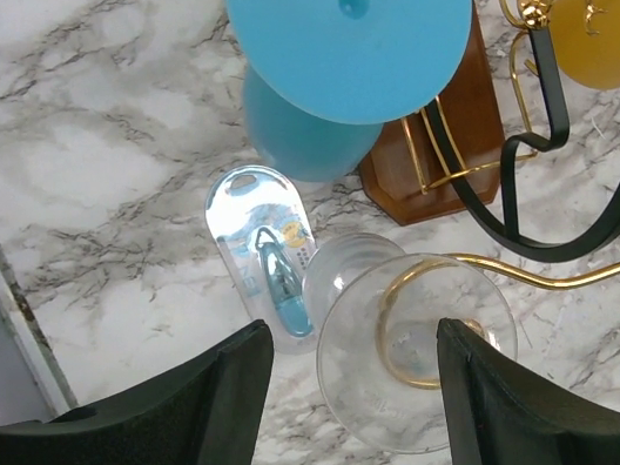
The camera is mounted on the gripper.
How far in front of the tool tip does the marble located at (120, 75) sit along the approach axis, ignoring sideways offset?
Answer: 0.280 m along the approach axis.
Say whether the arm needs to shift left or right to align with the marble located at (120, 75).
Answer: Hmm, left.
